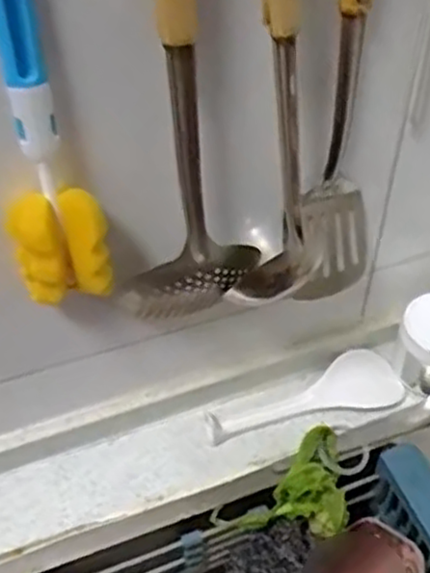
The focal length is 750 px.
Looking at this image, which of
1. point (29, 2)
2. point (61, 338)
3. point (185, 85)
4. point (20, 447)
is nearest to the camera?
point (29, 2)

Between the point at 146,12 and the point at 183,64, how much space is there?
0.04m

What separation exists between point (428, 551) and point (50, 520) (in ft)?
1.07

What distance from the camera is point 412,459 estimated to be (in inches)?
26.31

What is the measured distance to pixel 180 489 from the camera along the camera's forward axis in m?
0.65

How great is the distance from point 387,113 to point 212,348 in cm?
25.2

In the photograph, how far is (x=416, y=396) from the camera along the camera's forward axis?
70.8 centimetres

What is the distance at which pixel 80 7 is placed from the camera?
41.1 cm

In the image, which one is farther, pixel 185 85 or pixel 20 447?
pixel 20 447

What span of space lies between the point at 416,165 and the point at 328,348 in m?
0.21

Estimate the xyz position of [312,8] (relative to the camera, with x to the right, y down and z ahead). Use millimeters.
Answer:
(62, -174, 466)

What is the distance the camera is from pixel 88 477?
0.66 meters

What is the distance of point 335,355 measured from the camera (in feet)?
2.41

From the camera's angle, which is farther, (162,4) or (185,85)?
(185,85)

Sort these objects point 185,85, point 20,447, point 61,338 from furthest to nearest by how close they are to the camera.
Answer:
1. point 20,447
2. point 61,338
3. point 185,85

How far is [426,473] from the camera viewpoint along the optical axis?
2.158 ft

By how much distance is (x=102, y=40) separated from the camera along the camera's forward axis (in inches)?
17.00

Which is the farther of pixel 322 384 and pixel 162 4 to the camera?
pixel 322 384

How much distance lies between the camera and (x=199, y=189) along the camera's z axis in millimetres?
486

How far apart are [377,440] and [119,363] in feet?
0.82

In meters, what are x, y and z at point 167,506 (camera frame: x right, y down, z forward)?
(-0.040, 0.189, 0.644)

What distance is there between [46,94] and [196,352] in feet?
0.98

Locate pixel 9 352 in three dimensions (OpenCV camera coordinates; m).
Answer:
(-0.154, 0.050, 0.578)
